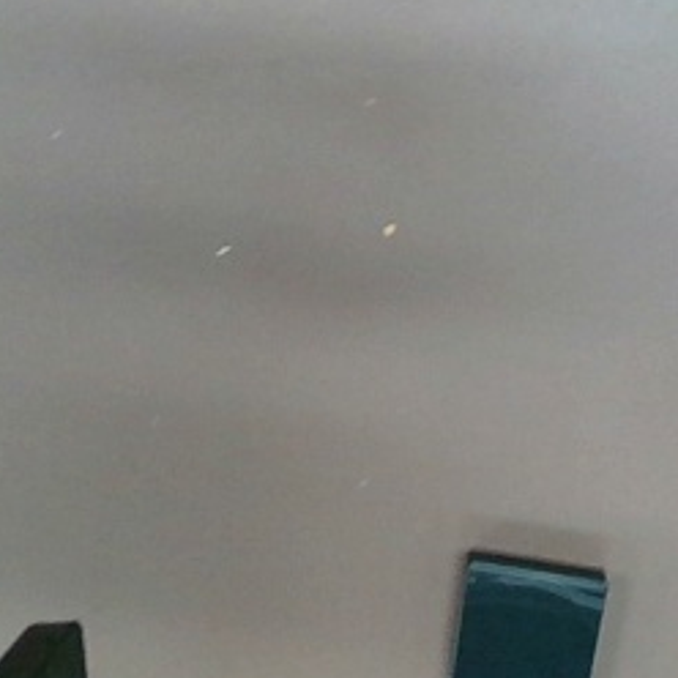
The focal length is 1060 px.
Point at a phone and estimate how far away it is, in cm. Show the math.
Location: (529, 635)
Endpoints: (454, 626), (597, 649)
Apparent size = sqrt((597 - 454)^2 + (649 - 626)^2) = 145 px
Actual size ≈ 7.4 cm
Depth = focal length * actual size / apparent size = 1060 * 7.4 / 145 = 54.1 cm
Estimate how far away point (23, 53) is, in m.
0.51
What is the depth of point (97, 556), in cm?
55.9
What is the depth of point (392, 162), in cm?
50.4
